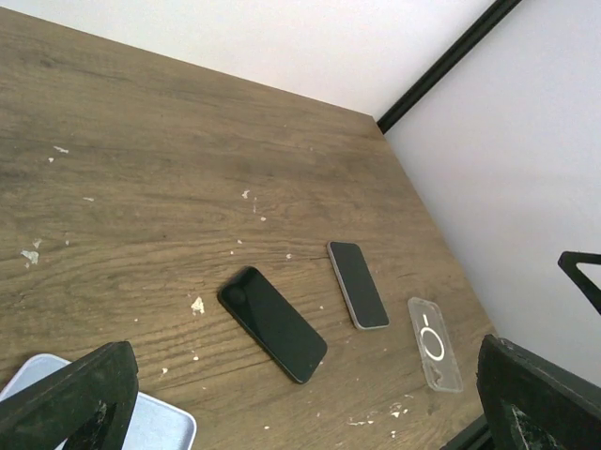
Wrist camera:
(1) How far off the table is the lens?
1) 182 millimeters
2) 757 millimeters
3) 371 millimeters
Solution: 3)
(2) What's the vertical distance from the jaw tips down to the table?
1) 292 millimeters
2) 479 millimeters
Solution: 1)
